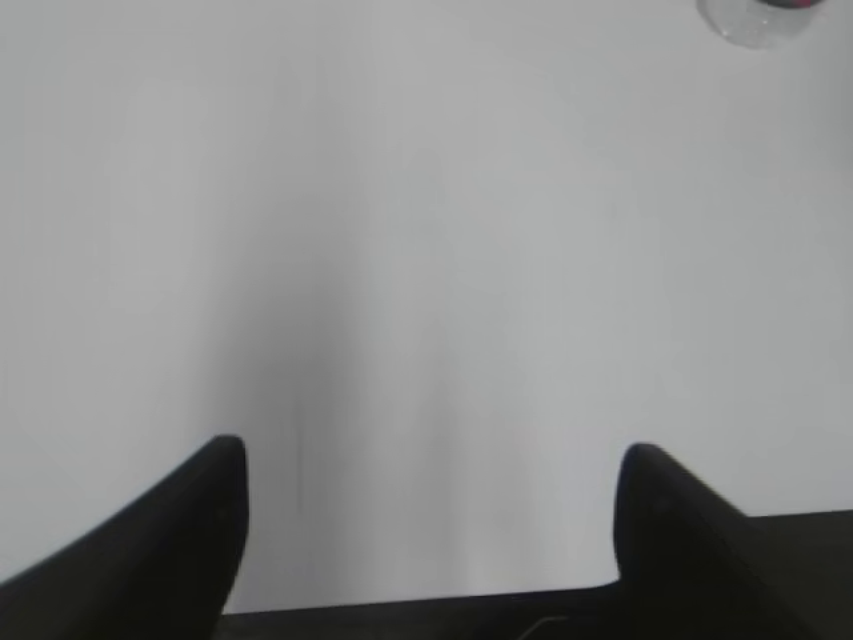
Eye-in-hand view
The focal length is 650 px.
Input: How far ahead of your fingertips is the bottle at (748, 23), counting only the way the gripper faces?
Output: 32.9 centimeters ahead.
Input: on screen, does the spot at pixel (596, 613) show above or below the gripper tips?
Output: In the picture, the spot at pixel (596, 613) is below the gripper tips.
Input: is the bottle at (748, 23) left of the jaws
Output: Nope
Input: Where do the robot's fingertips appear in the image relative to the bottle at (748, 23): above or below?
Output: In the image, the robot's fingertips are below the bottle at (748, 23).
